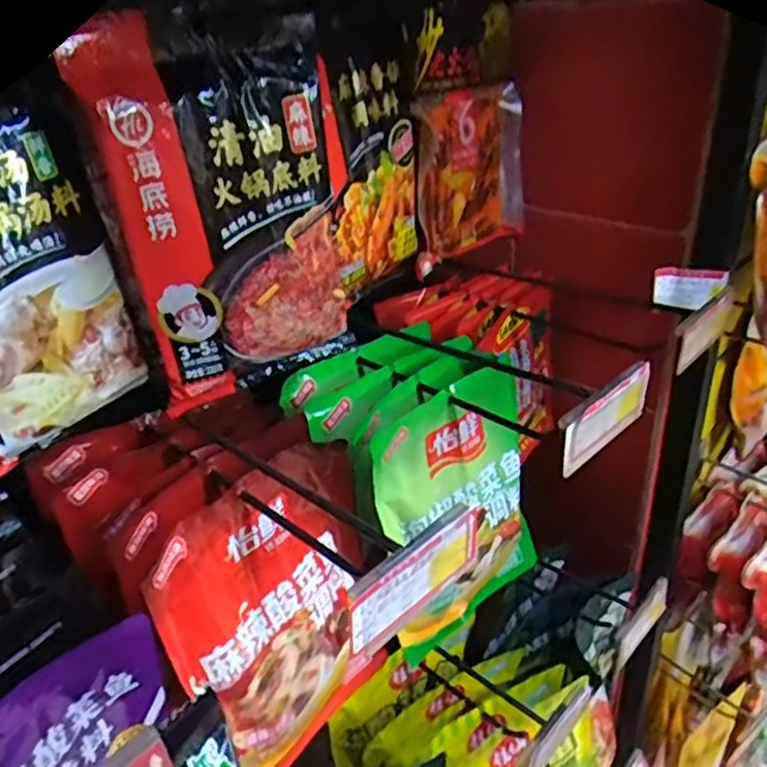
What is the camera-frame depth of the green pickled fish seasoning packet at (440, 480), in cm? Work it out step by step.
Opposite edges: (489, 368), (413, 664)
True span across the view ≈ 27.4 cm
Apparent span = √((489 - 413)² + (664 - 368)²) = 306 px
Focal length ≈ 680 px
Depth = focal length × true span / apparent span = 680 × 27.4 / 306 = 60.9 cm
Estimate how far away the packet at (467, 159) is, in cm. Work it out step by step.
Opposite edges: (465, 88), (475, 246)
True span across the view ≈ 15.4 cm
Apparent span = √((475 - 465)² + (246 - 88)²) = 158 px
Depth = focal length × true span / apparent span = 680 × 15.4 / 158 = 66.3 cm
